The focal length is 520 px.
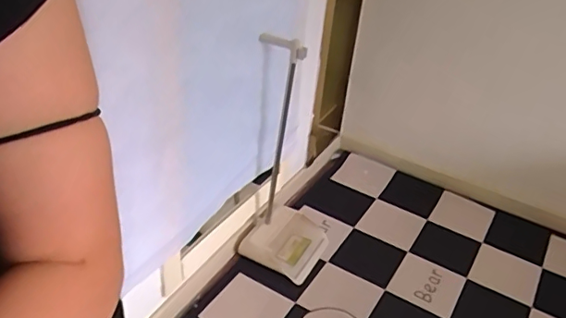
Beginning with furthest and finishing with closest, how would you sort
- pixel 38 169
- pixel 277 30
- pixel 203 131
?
pixel 203 131 > pixel 277 30 > pixel 38 169

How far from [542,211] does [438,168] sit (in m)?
0.429

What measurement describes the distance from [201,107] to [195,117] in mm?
36

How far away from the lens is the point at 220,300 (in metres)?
1.633

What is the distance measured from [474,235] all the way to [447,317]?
412 mm

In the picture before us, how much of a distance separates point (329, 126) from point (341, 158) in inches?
6.17

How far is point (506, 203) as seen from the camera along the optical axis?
2107mm

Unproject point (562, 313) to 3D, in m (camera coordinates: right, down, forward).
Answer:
(0.920, 0.509, 1.706)

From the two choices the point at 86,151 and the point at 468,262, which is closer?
the point at 86,151

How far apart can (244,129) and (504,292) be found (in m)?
1.046

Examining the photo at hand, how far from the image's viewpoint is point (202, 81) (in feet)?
4.989

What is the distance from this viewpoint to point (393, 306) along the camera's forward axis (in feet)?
5.300

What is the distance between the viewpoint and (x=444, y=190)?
2113 mm

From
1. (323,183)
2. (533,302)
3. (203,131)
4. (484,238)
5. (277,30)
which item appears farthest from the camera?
(323,183)

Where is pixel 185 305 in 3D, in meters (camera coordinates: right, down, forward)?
(-0.301, 0.453, 1.602)

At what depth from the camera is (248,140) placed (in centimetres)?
156.7

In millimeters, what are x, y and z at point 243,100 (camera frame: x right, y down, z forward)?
(-115, -172, 1519)

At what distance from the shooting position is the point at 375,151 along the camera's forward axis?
2352 millimetres

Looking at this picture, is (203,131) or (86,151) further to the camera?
(203,131)

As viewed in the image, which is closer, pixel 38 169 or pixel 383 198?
pixel 38 169

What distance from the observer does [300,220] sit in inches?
73.79

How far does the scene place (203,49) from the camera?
1.478m
